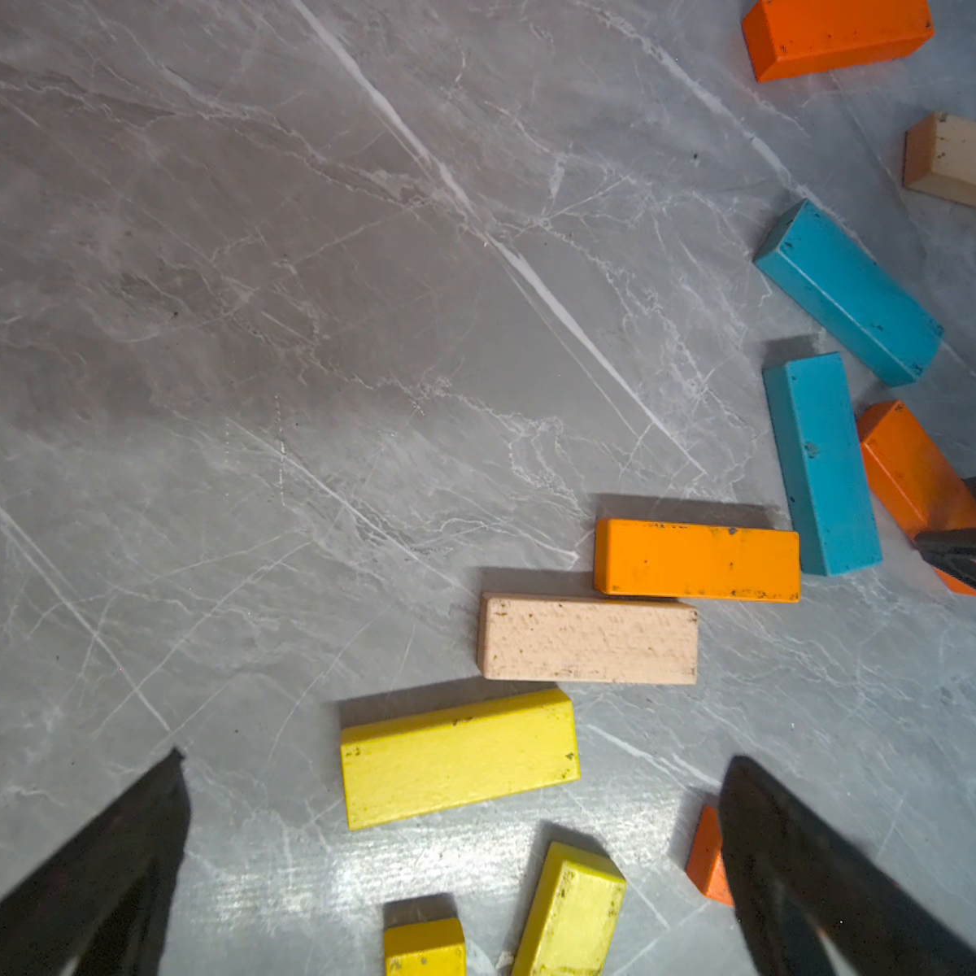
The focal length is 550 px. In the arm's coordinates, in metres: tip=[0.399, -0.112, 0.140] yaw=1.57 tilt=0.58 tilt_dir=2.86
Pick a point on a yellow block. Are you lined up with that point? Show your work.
Yellow block: pixel (424, 764)
Going straight down, the gripper lands at: (402, 646)
Offset right in the image ≈ 0.007 m
Offset up in the image ≈ -0.037 m
Image right, in the arm's axes = (cos(yaw), sin(yaw)) = (cos(1.57), sin(1.57)) = (0.001, 1.000)
Image up, in the arm's axes = (-sin(yaw), cos(yaw)) = (-1.000, 0.001)
Move = offset right × image right + offset up × image up = 0.007 × (0.001, 1.000) + (-0.037) × (-1.000, 0.001) = (0.037, 0.007) m
New position = tip + move = (0.399, -0.112) + (0.037, 0.007) = (0.436, -0.105) m
Distance to move = √(0.037² + 0.007²) = 0.038 m
Lined up (within 0.02 m)? 0.038 ≥ 0.02, so no
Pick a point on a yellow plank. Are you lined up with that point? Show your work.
Yellow plank: pixel (570, 926)
Going straight down, the gripper lands at: (402, 646)
Offset right in the image ≈ 0.063 m
Offset up in the image ≈ -0.097 m
Image right, in the arm's axes = (cos(yaw), sin(yaw)) = (cos(1.57), sin(1.57)) = (0.001, 1.000)
Image up, in the arm's axes = (-sin(yaw), cos(yaw)) = (-1.000, 0.001)
Move = offset right × image right + offset up × image up = 0.063 × (0.001, 1.000) + (-0.097) × (-1.000, 0.001) = (0.097, 0.063) m
New position = tip + move = (0.399, -0.112) + (0.097, 0.063) = (0.496, -0.049) m
Distance to move = √(0.097² + 0.063²) = 0.116 m
Lined up (within 0.02 m)? 0.116 ≥ 0.02, so no
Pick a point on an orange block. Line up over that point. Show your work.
Orange block: pixel (923, 493)
Going straight down, the gripper lands at: (402, 646)
Offset right in the image ≈ 0.234 m
Offset up in the image ≈ 0.058 m
Image right, in the arm's axes = (cos(yaw), sin(yaw)) = (cos(1.57), sin(1.57)) = (0.001, 1.000)
Image up, in the arm's axes = (-sin(yaw), cos(yaw)) = (-1.000, 0.001)
Move = offset right × image right + offset up × image up = 0.234 × (0.001, 1.000) + 0.058 × (-1.000, 0.001) = (-0.058, 0.234) m
New position = tip + move = (0.399, -0.112) + (-0.058, 0.234) = (0.341, 0.122) m
Distance to move = √((-0.058)² + 0.234²) = 0.241 m
Already lined up (within 0.02 m)? 0.241 ≥ 0.02, so no
